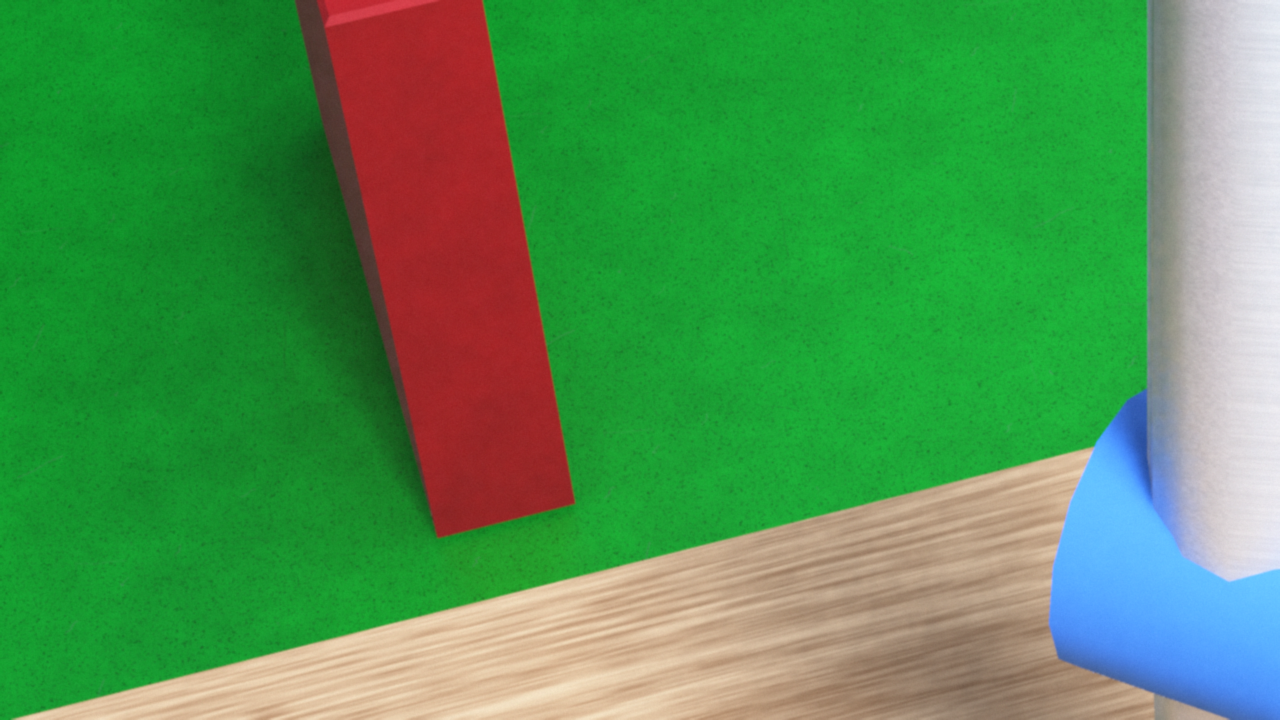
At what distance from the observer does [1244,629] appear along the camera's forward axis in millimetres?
711

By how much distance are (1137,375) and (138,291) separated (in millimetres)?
694

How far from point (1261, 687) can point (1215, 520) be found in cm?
3.5

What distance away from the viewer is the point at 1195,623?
0.717 meters

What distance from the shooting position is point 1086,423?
236.6 centimetres

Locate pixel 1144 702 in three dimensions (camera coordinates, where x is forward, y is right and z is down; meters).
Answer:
(0.967, 0.131, 0.089)

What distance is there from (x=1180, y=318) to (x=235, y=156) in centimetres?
203.5

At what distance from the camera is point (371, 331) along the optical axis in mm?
2515

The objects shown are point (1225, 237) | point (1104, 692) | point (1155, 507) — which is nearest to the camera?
point (1225, 237)

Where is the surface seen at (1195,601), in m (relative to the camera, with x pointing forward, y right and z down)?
(0.716, 0.107, 0.046)

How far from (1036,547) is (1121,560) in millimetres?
291

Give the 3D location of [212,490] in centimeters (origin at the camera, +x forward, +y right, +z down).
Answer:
(241.8, -27.8, 8.5)

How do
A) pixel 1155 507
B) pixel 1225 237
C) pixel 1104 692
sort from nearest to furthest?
1. pixel 1225 237
2. pixel 1155 507
3. pixel 1104 692

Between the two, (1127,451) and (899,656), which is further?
(899,656)

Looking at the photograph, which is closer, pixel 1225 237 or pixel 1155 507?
pixel 1225 237

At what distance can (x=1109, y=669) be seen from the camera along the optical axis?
2.426 ft

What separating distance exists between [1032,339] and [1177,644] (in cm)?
171.7

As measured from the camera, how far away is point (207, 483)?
2.423m

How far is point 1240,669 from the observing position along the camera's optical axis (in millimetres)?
716

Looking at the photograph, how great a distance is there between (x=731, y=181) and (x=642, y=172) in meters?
0.065

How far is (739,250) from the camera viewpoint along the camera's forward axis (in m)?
2.531

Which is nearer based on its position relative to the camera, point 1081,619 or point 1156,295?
point 1156,295

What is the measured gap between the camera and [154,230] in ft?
8.606
